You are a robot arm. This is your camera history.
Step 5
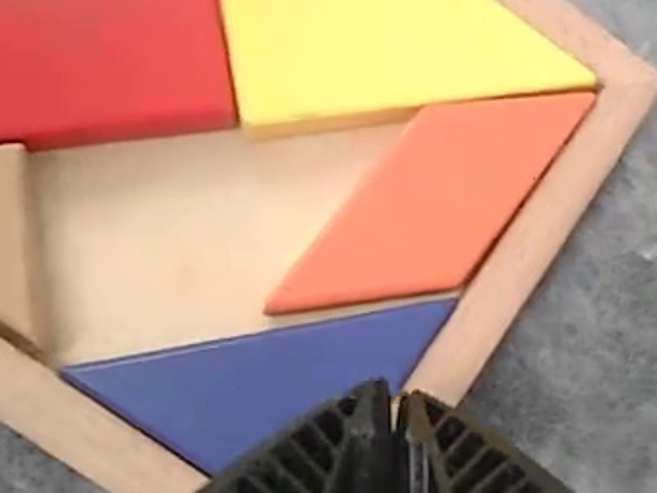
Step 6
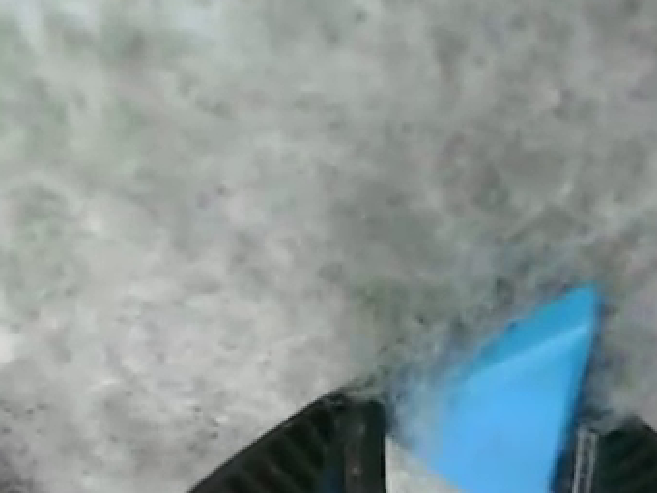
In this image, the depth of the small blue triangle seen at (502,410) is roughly 109 mm.
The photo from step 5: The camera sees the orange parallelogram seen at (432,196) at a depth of 160 mm.
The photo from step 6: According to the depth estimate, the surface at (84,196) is 107 mm from the camera.
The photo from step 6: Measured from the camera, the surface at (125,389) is 127 mm away.
